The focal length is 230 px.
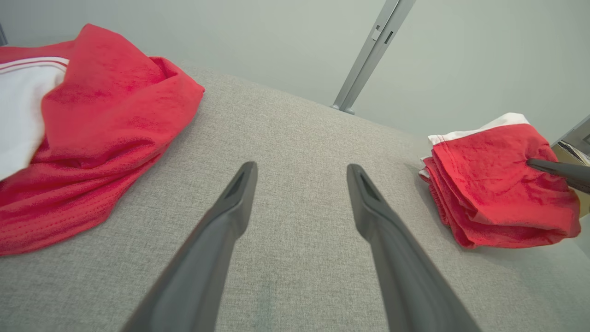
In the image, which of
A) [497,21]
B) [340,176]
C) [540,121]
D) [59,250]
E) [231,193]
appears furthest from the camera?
[540,121]

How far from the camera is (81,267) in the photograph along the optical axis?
0.127 m

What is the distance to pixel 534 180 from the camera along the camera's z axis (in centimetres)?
23.9

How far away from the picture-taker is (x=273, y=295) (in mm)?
156

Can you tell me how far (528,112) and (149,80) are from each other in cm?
115.9

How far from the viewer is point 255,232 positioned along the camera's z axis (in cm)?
18.1

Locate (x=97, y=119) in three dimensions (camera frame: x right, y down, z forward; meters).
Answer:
(-0.139, -0.028, 0.152)

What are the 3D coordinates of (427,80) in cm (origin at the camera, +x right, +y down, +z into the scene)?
(41.1, -24.2, 68.4)

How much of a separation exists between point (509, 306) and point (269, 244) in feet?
0.884

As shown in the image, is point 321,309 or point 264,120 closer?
point 321,309

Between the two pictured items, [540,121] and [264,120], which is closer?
[264,120]

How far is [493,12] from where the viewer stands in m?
0.555

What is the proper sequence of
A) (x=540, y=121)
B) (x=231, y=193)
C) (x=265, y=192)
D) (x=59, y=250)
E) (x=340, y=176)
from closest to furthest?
(x=231, y=193) → (x=59, y=250) → (x=265, y=192) → (x=340, y=176) → (x=540, y=121)

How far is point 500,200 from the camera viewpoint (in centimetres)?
24.3

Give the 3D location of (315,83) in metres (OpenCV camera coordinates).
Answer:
(0.057, -0.216, 0.639)

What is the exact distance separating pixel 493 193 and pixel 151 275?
1.099ft

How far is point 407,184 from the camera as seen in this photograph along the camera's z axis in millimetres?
308

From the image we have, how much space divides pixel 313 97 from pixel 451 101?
0.478 m

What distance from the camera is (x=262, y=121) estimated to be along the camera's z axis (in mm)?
286

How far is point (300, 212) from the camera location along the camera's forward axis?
210 mm

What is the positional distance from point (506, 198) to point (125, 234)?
36.5cm

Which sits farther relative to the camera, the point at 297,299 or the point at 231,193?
the point at 297,299

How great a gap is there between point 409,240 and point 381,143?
1.037ft
